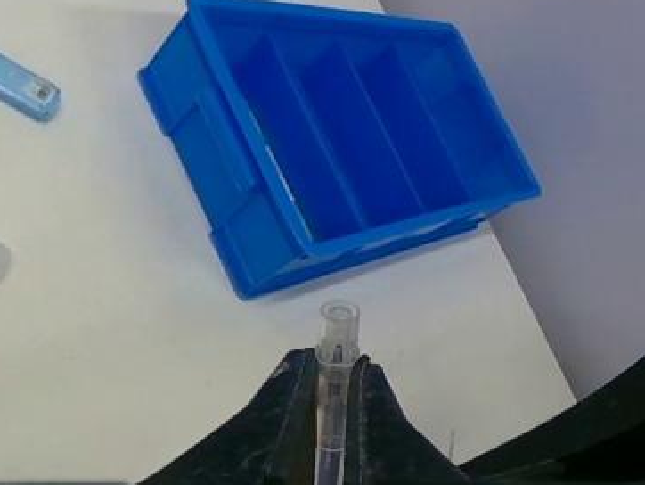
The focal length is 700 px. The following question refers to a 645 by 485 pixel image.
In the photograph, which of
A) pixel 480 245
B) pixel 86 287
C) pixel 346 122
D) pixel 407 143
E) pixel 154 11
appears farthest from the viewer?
pixel 480 245

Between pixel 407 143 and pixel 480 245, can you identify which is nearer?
pixel 407 143

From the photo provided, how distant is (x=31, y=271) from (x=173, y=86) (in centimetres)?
17.1

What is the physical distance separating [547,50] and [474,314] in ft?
0.967

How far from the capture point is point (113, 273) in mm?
443

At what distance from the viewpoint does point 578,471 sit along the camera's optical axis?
0.566 ft

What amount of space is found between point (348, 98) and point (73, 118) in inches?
9.31

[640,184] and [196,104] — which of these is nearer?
[196,104]

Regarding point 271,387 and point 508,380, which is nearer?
point 271,387

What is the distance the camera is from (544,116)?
2.469 feet

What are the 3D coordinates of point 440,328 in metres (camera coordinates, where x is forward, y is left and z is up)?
(0.628, -0.108, -0.079)

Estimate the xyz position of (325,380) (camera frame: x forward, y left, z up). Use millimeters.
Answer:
(127, -1, -25)

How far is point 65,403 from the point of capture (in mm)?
386

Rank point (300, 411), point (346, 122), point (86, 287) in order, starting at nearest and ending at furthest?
point (300, 411) → point (86, 287) → point (346, 122)

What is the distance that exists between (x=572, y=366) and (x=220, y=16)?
529 millimetres

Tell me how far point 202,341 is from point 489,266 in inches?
14.51

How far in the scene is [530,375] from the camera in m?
0.686

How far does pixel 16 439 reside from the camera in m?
0.362

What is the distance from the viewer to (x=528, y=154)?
76.9cm

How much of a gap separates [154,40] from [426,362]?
0.341 m

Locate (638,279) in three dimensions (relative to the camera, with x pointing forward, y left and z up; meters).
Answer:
(0.704, -0.327, -0.038)

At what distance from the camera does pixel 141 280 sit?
45.3cm

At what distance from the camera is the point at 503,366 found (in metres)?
0.663
